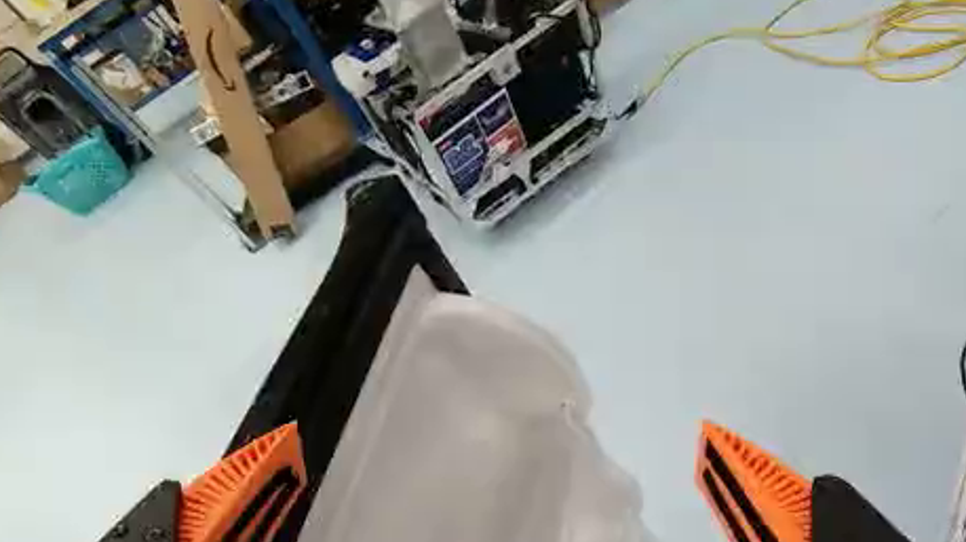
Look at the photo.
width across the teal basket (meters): 0.46
